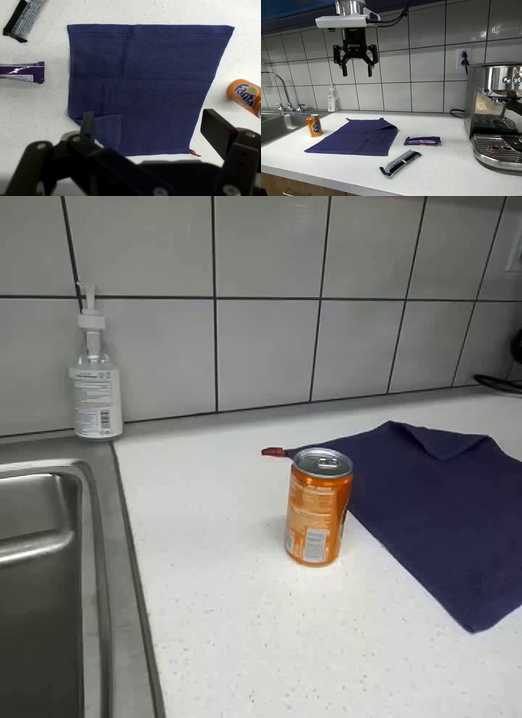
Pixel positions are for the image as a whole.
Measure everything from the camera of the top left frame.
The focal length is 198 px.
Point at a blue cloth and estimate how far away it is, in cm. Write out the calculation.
Location: (147, 81)
Edge pixels: (68, 90), (208, 91)
Apparent size = sqrt((208 - 68)^2 + (91 - 90)^2) = 140 px
Physical size ≈ 33.5 cm
Depth = focal length * physical size / apparent size = 198 * 33.5 / 140 = 47.4 cm
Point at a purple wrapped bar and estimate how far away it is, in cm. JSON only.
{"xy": [7, 73], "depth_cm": 39.8}
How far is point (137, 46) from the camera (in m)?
0.423
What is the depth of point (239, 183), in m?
0.072
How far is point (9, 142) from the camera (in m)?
0.498
